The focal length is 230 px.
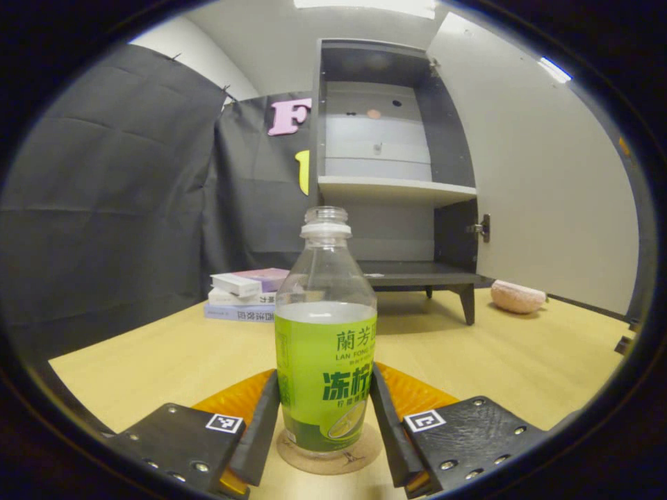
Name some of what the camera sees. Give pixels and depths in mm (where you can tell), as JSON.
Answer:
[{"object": "green label", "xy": [324, 347], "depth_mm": 94}, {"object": "round brown coaster", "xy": [330, 455]}]

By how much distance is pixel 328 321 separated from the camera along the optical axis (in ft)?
0.32

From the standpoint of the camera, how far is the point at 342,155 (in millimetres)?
674

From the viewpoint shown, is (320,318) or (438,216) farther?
(438,216)

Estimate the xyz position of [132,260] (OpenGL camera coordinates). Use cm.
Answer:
(-77.1, -4.6, -59.0)

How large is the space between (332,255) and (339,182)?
31.5 centimetres

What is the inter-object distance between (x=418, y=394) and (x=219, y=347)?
1.238 ft

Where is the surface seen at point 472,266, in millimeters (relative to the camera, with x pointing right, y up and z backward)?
(329, -42, -447)

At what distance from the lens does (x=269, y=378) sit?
11.2cm

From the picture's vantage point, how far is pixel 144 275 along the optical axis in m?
0.65

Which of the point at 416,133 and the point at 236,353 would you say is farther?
the point at 416,133

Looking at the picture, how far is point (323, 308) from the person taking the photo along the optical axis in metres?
0.10

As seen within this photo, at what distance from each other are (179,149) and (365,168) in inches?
35.90

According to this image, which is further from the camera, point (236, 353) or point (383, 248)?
point (383, 248)

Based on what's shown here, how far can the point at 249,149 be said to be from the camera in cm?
104.6

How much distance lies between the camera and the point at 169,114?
0.67 metres

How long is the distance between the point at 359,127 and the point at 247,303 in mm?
735

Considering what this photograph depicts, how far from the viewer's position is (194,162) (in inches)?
35.69
